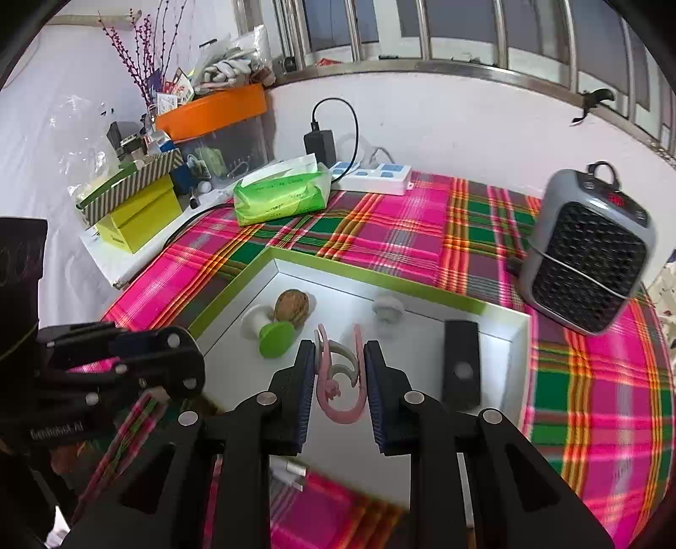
1. How far is the spot at pixel 385,294 from me, looking through this camera? [millimeters]
213 mm
2. Find which of the spot at pixel 156,402 and the spot at pixel 338,149 lies farther from the camera.
The spot at pixel 338,149
3. Hey, which is nearer the camera, the spot at pixel 229,428 or the spot at pixel 444,117?
The spot at pixel 229,428
4. For the log: distance between the spot at pixel 385,294 and the spot at pixel 338,149? [millimeters]
433 mm
5. Give me the depth of the spot at pixel 329,398. [millimeters]
107 mm
